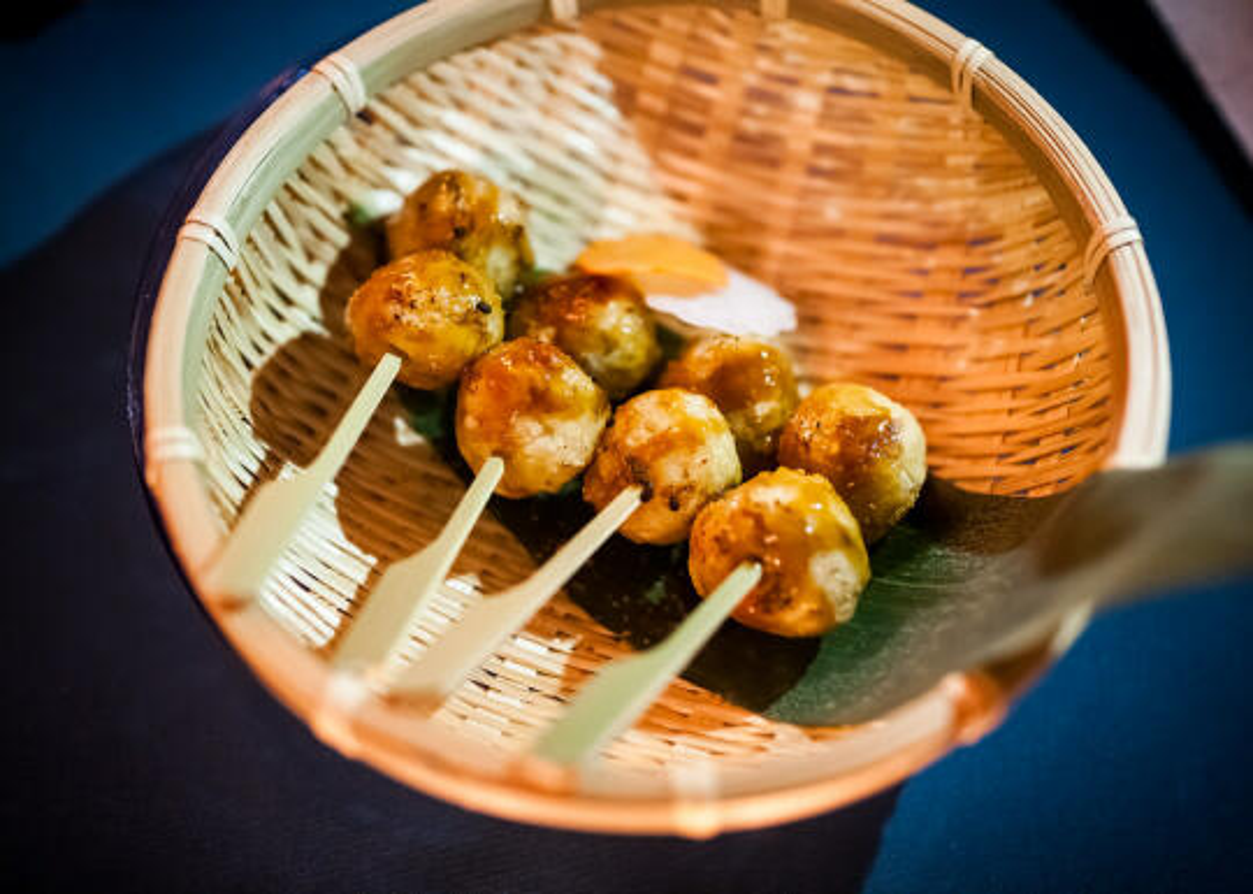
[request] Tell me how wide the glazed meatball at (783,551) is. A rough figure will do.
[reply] about 3 cm
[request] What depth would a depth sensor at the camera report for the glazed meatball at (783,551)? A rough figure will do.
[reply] about 24 cm
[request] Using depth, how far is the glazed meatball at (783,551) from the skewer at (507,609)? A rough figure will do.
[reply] about 6 cm
